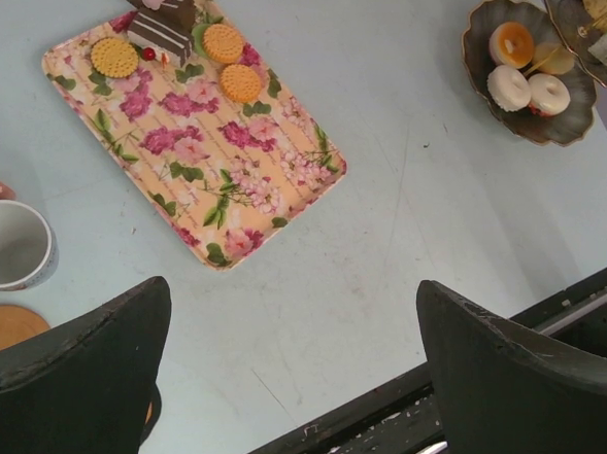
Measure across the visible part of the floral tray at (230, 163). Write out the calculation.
True size ≈ 29.7 cm
Opposite edges: (113, 19), (285, 225)
Apparent size = √((285 - 113)² + (225 - 19)²) = 268 px
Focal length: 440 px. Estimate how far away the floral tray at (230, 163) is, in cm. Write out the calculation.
Depth = focal length × true size / apparent size = 440 × 29.7 / 268 = 48.8 cm
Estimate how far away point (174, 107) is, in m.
0.493
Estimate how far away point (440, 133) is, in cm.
61.2
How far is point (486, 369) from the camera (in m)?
0.093
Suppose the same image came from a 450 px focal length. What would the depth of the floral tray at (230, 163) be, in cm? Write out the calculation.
Depth = focal length × true size / apparent size = 450 × 29.7 / 268 = 49.9 cm
